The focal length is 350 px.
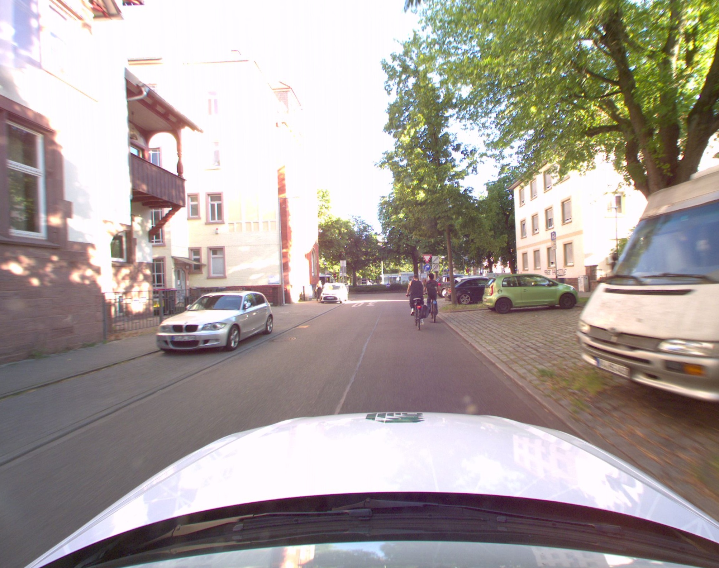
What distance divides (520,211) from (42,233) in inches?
1294

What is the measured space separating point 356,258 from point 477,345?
39506 mm

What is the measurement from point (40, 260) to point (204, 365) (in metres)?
4.45

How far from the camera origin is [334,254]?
47645 mm

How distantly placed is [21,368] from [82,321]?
7.02 ft

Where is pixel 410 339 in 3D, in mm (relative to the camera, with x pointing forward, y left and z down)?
(8921, -1359, 1404)

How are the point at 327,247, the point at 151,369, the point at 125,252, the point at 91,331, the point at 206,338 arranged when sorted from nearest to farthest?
the point at 151,369 → the point at 206,338 → the point at 91,331 → the point at 125,252 → the point at 327,247

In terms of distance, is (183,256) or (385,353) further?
(183,256)

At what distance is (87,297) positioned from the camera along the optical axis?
9.39 meters

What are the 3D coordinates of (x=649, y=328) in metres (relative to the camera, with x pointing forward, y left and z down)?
(3.11, -2.79, 0.43)

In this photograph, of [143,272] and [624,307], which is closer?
[624,307]

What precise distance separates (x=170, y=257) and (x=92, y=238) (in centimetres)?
1639

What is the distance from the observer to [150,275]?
16.9 metres

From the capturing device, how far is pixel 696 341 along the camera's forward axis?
2775 millimetres

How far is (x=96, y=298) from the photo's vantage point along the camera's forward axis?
31.8 ft

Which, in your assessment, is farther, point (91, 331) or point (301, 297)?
point (301, 297)

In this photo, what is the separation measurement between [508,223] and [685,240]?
41344 mm

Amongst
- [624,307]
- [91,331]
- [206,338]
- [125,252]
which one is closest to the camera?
[624,307]

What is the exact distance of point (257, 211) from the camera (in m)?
26.3

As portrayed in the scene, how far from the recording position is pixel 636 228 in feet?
14.0

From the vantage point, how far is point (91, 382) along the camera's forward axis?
6.50 meters

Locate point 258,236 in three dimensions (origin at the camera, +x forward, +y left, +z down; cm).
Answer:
(2624, 731, -343)

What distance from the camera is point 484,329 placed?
9645mm
